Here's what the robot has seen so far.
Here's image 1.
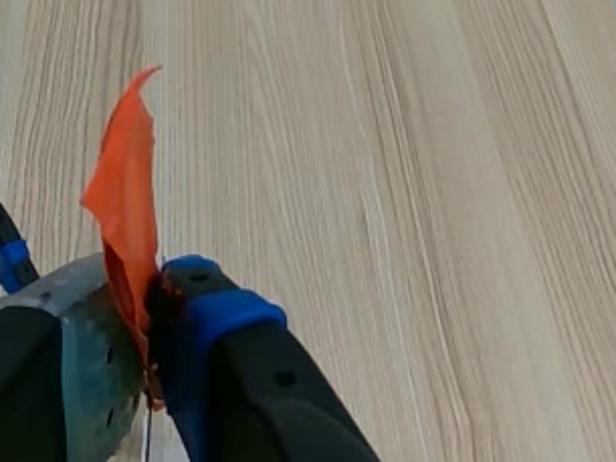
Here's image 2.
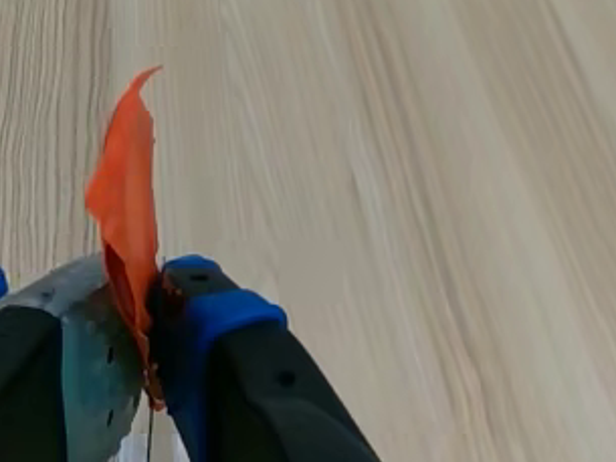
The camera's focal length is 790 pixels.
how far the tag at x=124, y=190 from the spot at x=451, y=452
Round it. about 33 centimetres
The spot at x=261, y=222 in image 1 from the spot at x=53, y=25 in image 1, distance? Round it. about 21 centimetres
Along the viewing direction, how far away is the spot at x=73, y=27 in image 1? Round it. about 55 centimetres
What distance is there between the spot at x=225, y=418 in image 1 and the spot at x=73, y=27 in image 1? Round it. about 50 centimetres
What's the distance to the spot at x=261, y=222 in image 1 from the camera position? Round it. about 49 centimetres
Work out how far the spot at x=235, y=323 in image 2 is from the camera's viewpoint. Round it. about 10 centimetres
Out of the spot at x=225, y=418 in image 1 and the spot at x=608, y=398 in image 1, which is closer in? the spot at x=225, y=418 in image 1
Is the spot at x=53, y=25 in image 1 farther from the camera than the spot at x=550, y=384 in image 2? yep
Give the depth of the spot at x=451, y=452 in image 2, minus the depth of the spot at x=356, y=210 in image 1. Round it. -11 centimetres
